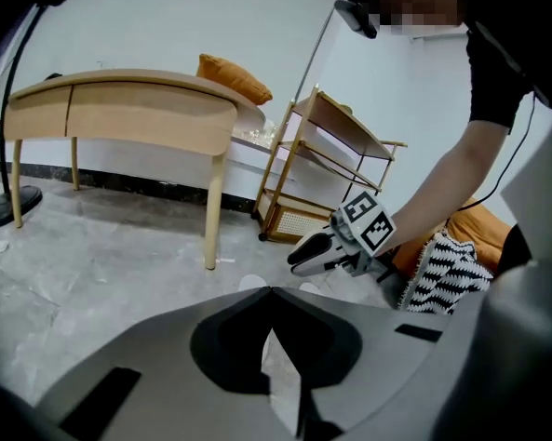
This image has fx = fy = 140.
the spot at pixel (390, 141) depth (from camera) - 69.7 centimeters.
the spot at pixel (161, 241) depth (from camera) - 39.3 centimeters.
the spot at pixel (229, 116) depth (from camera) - 22.9 centimeters.
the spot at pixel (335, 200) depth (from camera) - 106.7 centimeters.
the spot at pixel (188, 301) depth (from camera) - 27.1 centimeters.
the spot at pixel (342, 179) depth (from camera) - 99.6 centimeters.
